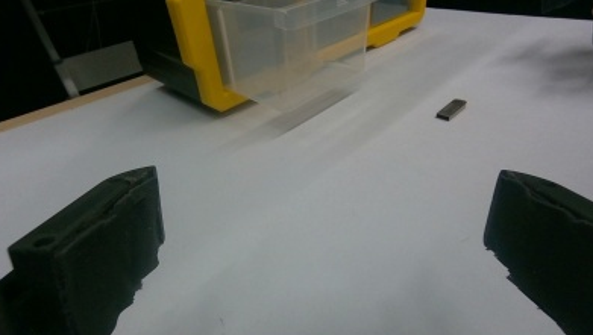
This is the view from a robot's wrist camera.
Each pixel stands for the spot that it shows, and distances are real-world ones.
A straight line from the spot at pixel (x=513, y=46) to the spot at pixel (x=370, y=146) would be 29.6cm long.
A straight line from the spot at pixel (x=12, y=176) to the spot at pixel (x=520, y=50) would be 54.9cm long.
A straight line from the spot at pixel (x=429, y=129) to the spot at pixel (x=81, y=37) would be 166.4cm long.
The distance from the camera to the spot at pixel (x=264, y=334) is 14.9cm.
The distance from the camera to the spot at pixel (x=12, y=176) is 27.2cm.
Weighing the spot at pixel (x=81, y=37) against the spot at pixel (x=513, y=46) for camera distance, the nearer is the spot at pixel (x=513, y=46).
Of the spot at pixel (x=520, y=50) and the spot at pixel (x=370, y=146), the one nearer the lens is the spot at pixel (x=370, y=146).
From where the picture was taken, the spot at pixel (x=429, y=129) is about 27.6cm away.
